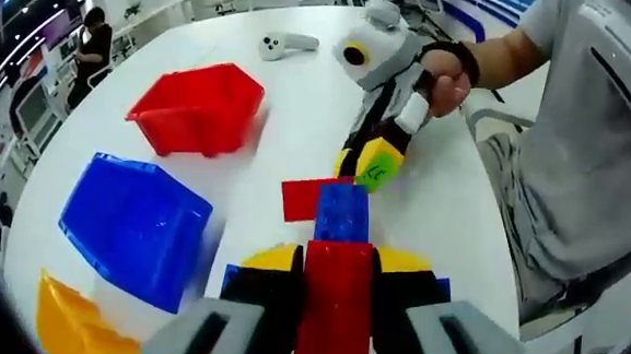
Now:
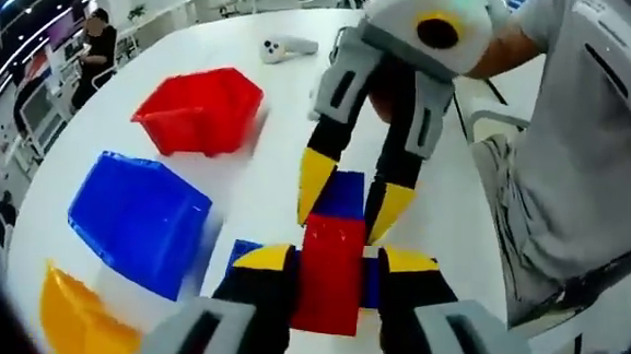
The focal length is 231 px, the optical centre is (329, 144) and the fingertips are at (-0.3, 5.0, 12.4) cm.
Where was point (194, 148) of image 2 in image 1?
[192, 148]
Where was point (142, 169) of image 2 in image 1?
[137, 172]
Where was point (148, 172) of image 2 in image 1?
[143, 175]
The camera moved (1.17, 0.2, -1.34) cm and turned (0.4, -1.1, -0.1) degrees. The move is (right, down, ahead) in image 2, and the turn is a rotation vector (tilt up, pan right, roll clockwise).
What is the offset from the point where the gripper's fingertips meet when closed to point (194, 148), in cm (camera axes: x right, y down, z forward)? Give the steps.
In image 1: (192, 148)
Lens distortion: too large to triangulate
Depth by eye ≈ 28.6 cm
Right of the camera ≈ -19.2 cm
Down from the camera ≈ 0.5 cm
From the fingertips = (right, down, depth) - fingertips = (-19.2, 0.5, 28.6) - (-0.3, 5.0, 12.4) = (-18.9, -4.5, 16.2) cm
If I closed now, would that point be between the fingertips? no
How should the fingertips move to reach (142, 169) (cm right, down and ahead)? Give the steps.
In image 1: (137, 172)
Lens distortion: too large to triangulate
Depth by eye ≈ 17.7 cm
Right of the camera ≈ -19.1 cm
Down from the camera ≈ 2.6 cm
From the fingertips = (right, down, depth) - fingertips = (-19.1, 2.6, 17.7) - (-0.3, 5.0, 12.4) = (-18.8, -2.4, 5.3) cm
If I closed now, would that point be between the fingertips? no
